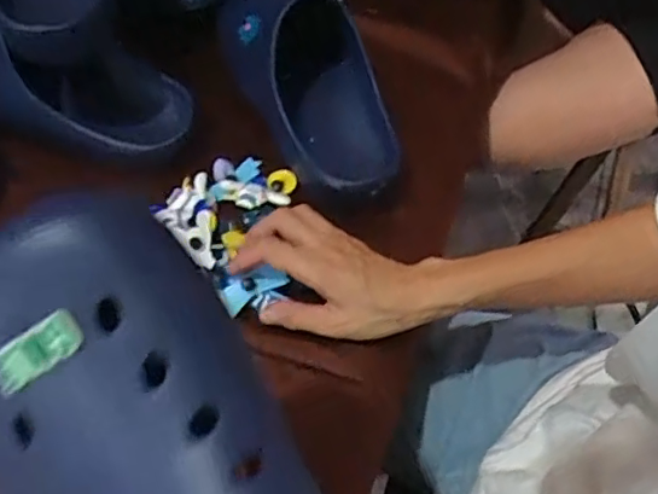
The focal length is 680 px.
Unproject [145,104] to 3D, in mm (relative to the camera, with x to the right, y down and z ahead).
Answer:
(-157, -121, 607)

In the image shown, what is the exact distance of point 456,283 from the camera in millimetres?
484

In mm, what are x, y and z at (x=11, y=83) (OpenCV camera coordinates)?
(-261, -133, 589)

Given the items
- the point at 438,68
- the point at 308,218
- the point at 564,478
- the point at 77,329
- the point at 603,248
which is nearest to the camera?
the point at 77,329

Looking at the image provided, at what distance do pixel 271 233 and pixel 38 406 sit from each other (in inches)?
11.33

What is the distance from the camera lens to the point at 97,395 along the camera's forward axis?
0.772ft

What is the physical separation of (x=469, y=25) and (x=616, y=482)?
55.0 cm

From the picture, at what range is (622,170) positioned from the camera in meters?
1.255

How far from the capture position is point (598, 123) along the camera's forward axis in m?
0.722

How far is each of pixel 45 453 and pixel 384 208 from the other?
1.415 ft

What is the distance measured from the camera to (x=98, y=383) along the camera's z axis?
0.235 metres

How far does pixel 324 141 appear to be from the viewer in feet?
2.079

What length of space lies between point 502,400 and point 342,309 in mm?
199

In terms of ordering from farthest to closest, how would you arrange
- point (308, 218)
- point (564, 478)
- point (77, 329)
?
point (308, 218)
point (564, 478)
point (77, 329)

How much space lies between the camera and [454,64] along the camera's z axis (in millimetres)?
728

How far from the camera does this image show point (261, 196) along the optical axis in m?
0.581

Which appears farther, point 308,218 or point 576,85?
point 576,85

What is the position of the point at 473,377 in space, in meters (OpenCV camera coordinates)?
(0.131, 0.118, 0.604)

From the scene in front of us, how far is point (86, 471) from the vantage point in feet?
0.797

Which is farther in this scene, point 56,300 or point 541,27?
point 541,27

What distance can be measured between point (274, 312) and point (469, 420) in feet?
0.689

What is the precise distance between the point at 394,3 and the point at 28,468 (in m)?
0.645
